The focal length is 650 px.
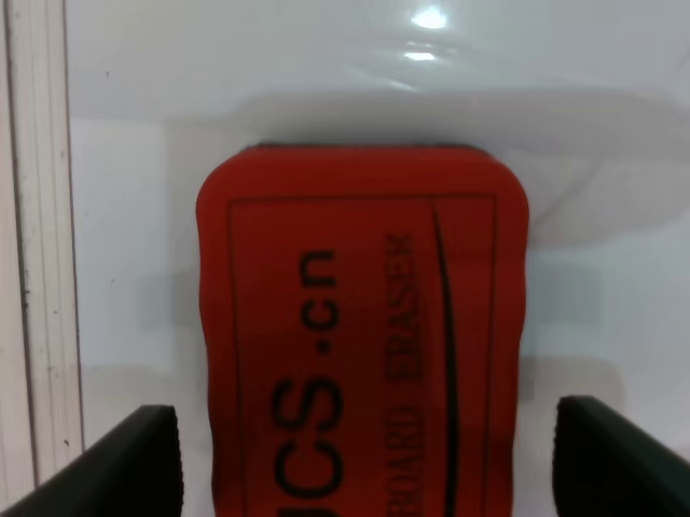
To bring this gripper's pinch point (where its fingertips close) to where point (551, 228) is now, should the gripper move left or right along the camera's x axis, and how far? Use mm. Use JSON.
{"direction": "right", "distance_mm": 38}

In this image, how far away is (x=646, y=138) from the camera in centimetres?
13.1

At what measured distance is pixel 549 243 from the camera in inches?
5.34

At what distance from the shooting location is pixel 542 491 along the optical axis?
10.5 cm

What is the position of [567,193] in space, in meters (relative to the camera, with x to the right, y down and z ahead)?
(0.044, -0.014, 0.133)

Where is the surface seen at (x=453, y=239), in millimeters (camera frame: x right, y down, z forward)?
(17, -4, 110)

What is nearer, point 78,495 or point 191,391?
point 78,495

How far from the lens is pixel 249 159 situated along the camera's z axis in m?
0.109

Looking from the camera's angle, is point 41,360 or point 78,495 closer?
point 78,495

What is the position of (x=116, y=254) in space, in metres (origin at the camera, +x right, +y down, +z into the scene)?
(-0.048, -0.002, 0.134)

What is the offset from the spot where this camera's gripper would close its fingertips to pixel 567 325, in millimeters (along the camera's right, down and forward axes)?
(43, -17, 16)

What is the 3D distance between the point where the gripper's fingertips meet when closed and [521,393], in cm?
3.9

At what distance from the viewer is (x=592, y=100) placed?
129 millimetres

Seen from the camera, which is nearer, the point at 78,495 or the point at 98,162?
the point at 78,495

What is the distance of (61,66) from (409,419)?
3.64 inches

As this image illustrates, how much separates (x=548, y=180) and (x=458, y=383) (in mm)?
47

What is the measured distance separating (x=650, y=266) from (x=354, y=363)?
68mm

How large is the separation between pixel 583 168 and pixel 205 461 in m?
0.091

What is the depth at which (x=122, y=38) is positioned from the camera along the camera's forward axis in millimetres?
124

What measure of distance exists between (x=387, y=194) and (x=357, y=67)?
0.032m

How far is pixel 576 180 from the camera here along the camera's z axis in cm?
13.2

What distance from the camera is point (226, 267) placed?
110 mm

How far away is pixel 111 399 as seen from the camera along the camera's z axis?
0.465 feet
